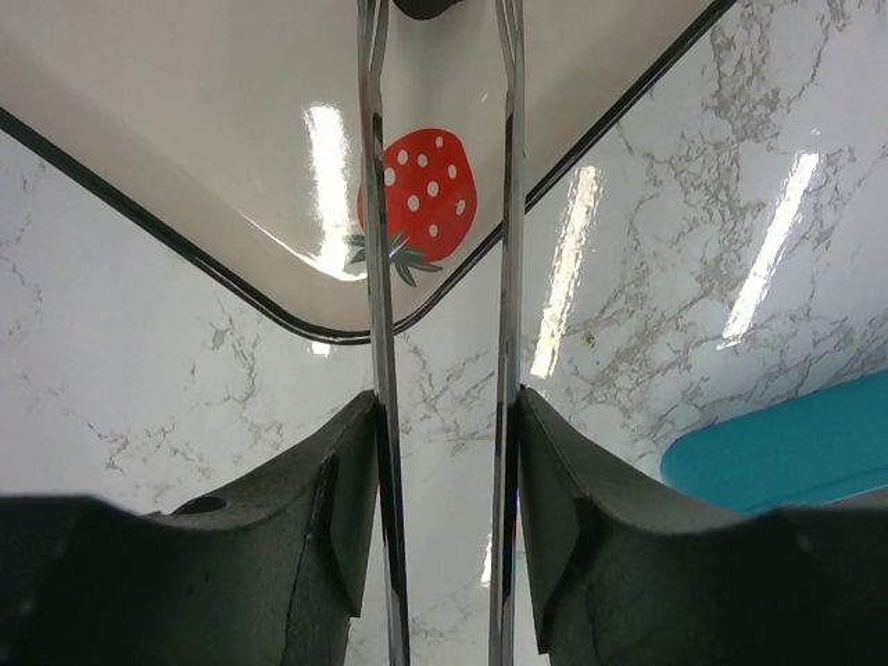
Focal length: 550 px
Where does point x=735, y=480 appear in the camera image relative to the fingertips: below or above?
below
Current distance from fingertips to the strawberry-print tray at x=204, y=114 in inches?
5.5 inches
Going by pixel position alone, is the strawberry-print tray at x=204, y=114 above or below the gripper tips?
above
